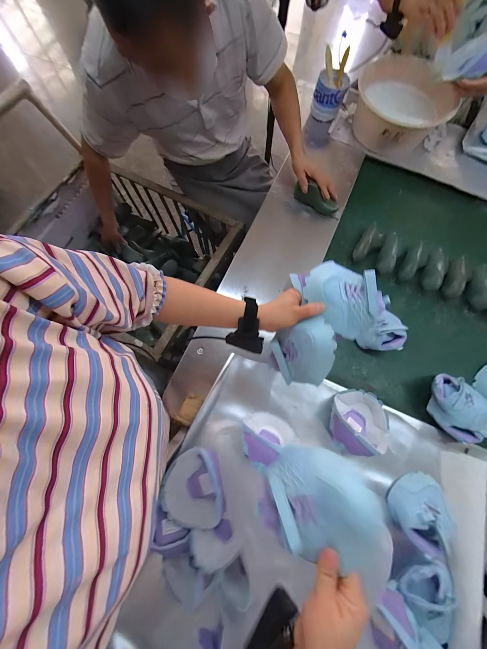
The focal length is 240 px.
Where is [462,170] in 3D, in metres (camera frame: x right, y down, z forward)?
(0.740, -0.521, 0.805)

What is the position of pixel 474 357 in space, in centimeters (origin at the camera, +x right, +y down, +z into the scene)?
(63.3, 9.0, 65.5)

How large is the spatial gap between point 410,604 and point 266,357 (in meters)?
0.533

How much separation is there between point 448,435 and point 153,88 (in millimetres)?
1088

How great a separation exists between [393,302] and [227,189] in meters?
0.676

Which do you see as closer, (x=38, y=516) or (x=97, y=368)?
(x=38, y=516)

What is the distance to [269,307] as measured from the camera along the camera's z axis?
0.401 metres

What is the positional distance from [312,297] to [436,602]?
0.614 metres

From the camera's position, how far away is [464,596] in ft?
1.538

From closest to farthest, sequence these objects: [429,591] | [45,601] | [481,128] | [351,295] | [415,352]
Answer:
[45,601] → [351,295] → [429,591] → [415,352] → [481,128]

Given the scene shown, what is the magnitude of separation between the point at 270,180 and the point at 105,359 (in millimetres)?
905

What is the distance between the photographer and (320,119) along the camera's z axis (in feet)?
2.759

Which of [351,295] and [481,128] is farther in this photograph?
[481,128]

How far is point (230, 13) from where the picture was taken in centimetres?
52.3

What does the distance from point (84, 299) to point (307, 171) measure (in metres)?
0.713

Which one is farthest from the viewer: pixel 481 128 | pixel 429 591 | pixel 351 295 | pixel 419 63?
pixel 481 128

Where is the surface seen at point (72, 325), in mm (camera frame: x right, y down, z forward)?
(-166, 1, 232)

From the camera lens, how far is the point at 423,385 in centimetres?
64.9

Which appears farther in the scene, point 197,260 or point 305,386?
point 197,260

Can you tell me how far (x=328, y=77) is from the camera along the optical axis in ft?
2.548

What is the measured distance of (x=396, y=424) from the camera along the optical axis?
0.592 meters

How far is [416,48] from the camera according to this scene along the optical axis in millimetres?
759

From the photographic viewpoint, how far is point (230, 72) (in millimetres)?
602
